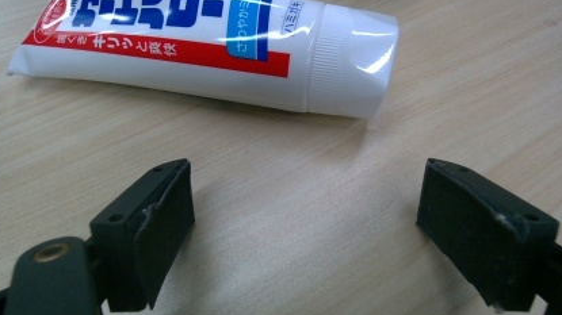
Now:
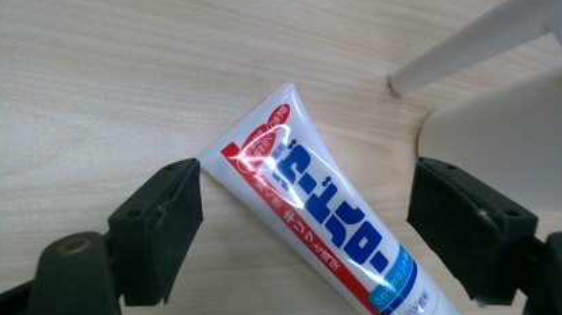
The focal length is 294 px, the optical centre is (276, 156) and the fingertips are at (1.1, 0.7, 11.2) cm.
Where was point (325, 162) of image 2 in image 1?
out of view
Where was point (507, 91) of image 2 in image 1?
out of view
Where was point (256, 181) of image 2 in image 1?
[57, 39]
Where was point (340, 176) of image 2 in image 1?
out of view
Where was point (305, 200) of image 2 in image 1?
[110, 19]
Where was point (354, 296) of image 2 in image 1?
[213, 68]
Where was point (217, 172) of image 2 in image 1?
[28, 65]
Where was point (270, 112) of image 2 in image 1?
out of view
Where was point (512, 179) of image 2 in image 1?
out of view
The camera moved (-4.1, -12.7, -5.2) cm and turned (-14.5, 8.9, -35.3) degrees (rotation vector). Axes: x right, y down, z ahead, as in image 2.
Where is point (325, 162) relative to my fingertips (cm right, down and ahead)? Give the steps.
Same point in image 1: out of view, so can't triangulate
Depth ≈ 13.7 cm
Right of the camera = (x - centre x) × depth / focal length = (325 - 276) × 13.7 / 294 = 2.3 cm
Down from the camera = (y - centre y) × depth / focal length = (162 - 156) × 13.7 / 294 = 0.3 cm
Offset = (right, down, depth) - fingertips = (2.3, 0.3, 13.7) - (1.1, 0.7, 11.2) = (1.2, -0.4, 2.5) cm
Is that point where the fingertips would close? no
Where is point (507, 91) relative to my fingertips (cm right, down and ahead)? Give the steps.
Same point in image 1: out of view, so can't triangulate
Depth ≈ 15.5 cm
Right of the camera = (x - centre x) × depth / focal length = (507 - 276) × 15.5 / 294 = 12.2 cm
Down from the camera = (y - centre y) × depth / focal length = (91 - 156) × 15.5 / 294 = -3.4 cm
Offset = (right, down, depth) - fingertips = (12.2, -3.4, 15.5) - (1.1, 0.7, 11.2) = (11.1, -4.1, 4.3) cm
Is that point where the fingertips would close? no
